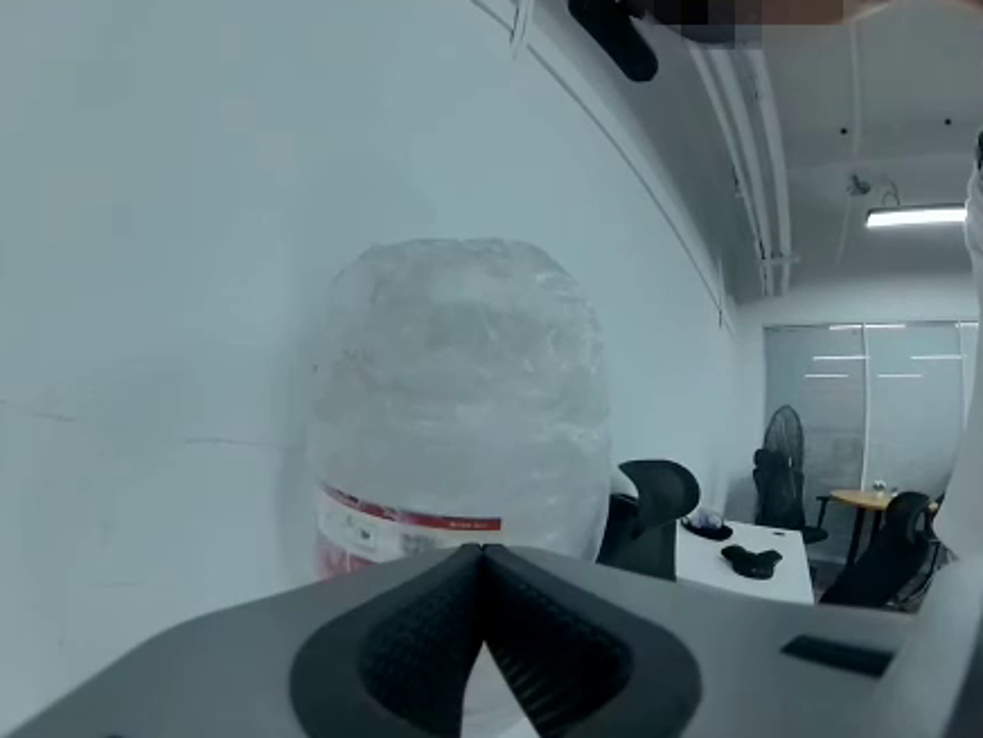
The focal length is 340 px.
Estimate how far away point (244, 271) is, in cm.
30.0
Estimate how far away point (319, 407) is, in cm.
21.8
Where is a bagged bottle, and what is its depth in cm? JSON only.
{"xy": [461, 396], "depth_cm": 19.7}
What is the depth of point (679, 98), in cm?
146.5
